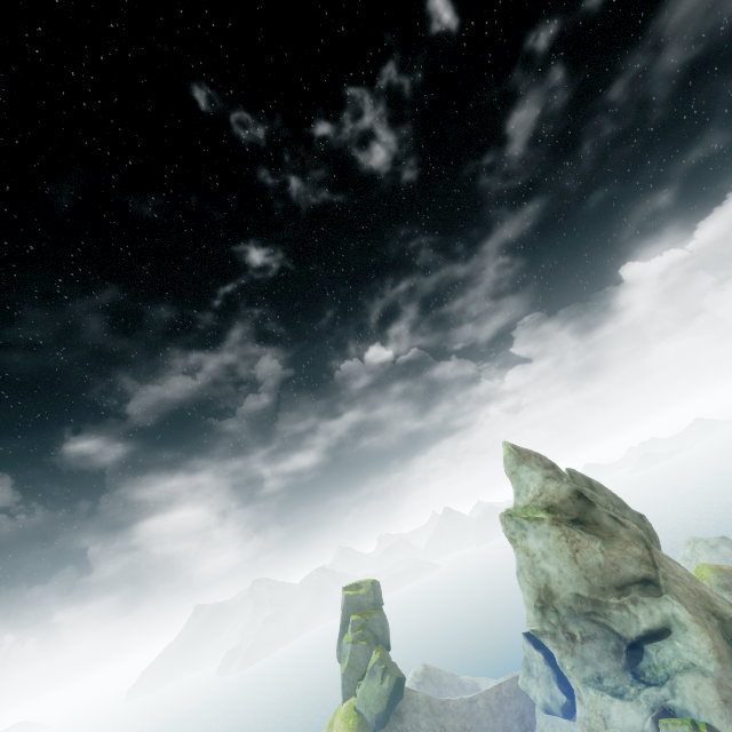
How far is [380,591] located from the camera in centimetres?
6253

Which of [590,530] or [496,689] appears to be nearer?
[590,530]

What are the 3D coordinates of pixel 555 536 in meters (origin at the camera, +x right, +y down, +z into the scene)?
(18.31, 16.54, 35.41)

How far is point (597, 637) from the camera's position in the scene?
31812mm

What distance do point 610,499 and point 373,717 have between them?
4272cm

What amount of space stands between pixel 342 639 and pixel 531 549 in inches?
1615

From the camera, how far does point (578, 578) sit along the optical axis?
3306 cm

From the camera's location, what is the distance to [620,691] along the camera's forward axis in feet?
94.7

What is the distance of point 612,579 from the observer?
105 ft

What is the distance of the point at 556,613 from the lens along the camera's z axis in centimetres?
3388

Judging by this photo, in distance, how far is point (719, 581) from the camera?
4744cm

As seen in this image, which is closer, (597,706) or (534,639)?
(597,706)

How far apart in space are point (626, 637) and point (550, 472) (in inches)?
599

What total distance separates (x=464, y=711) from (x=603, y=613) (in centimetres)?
3361

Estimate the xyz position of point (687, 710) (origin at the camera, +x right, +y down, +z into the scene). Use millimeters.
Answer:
(22240, 23820, 25281)

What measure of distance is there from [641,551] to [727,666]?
8.25 meters

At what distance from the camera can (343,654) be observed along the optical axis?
189 feet

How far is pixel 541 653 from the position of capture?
46344mm

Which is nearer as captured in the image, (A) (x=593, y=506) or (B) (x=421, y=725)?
(A) (x=593, y=506)

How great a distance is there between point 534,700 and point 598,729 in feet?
74.4

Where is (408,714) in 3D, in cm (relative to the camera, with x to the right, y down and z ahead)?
(594, 4820, 5066)

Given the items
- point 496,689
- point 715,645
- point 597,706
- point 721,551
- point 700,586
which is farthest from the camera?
point 721,551

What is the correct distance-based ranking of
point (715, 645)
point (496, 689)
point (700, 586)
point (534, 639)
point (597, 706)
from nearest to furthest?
point (715, 645), point (597, 706), point (700, 586), point (534, 639), point (496, 689)
